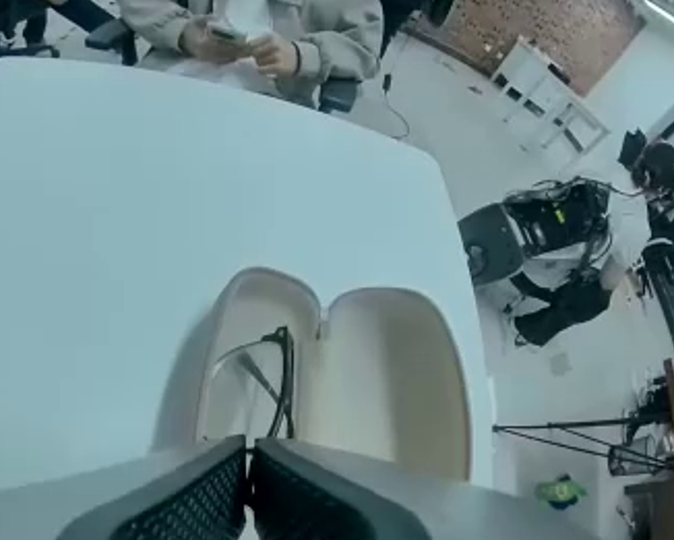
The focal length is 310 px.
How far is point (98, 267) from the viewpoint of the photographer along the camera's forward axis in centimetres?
16.9

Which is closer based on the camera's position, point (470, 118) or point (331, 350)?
point (331, 350)

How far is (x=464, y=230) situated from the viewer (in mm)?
1455

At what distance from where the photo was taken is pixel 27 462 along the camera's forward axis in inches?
3.83

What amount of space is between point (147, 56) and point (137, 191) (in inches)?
27.45

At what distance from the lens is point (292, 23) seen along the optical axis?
0.668m

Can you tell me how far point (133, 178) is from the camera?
0.215 m

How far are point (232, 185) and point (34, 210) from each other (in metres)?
0.166

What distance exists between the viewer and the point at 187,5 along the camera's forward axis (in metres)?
0.596

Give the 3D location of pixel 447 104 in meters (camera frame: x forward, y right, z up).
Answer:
(2.980, 1.150, 1.618)

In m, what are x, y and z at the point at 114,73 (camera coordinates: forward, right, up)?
(0.271, -0.244, 0.241)

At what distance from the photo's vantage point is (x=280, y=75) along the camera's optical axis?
0.623 meters

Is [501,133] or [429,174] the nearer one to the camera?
[429,174]

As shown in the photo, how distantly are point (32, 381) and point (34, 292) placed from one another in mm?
61

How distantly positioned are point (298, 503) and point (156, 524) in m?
0.040

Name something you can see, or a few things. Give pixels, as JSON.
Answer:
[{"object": "glasses case", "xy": [400, 381]}]

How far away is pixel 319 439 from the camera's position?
0.170 m

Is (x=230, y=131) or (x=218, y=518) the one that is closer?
(x=218, y=518)
